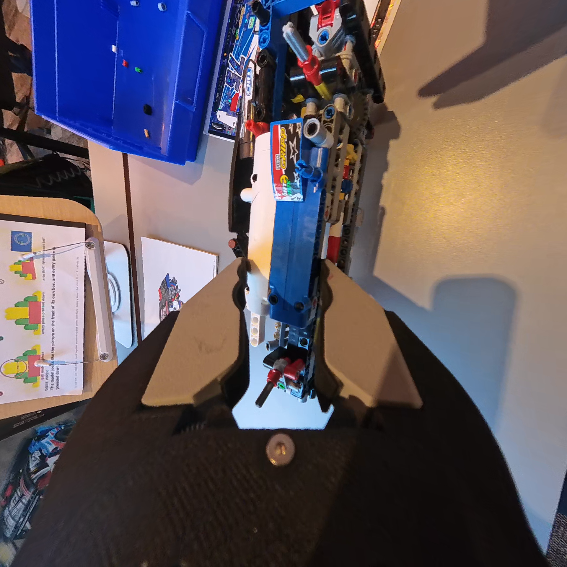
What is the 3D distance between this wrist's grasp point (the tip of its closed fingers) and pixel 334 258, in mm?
36

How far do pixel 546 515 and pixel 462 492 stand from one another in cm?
22.7

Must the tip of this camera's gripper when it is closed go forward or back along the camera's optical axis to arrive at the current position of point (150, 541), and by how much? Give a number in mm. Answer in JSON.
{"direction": "back", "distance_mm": 113}

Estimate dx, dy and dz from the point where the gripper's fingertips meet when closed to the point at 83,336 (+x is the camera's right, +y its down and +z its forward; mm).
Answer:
(-339, 105, 251)

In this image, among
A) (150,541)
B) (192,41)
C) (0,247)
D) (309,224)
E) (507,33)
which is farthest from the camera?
(0,247)

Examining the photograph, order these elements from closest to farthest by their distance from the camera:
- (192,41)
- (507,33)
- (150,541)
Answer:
(150,541)
(507,33)
(192,41)

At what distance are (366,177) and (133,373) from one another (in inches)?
8.47

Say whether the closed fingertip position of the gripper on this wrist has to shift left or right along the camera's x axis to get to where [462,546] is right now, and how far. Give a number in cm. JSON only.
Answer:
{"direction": "right", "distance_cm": 2.9}

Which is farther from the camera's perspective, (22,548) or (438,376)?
(438,376)

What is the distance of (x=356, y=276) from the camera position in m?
0.223

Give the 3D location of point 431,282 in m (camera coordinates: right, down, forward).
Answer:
(0.118, -0.001, 0.189)

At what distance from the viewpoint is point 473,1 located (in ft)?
0.511

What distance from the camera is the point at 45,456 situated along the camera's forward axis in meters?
0.428

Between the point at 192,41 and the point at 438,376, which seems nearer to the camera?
the point at 438,376

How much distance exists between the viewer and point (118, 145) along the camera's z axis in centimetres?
26.4

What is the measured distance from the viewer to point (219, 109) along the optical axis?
29.1 cm

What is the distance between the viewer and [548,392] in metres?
0.159

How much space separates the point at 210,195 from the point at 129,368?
29.4 cm

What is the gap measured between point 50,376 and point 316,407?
1.440ft

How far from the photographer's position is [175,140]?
28.2 cm

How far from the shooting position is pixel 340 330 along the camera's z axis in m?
0.084

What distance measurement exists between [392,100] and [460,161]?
0.240 ft

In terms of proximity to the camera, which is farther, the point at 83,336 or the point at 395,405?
the point at 83,336

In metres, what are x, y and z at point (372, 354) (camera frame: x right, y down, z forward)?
(0.028, 0.022, 0.075)

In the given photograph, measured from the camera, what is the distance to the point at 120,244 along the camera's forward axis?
482mm

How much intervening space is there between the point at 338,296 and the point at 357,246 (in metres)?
0.134

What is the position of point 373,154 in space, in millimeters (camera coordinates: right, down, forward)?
(76, -109, 202)
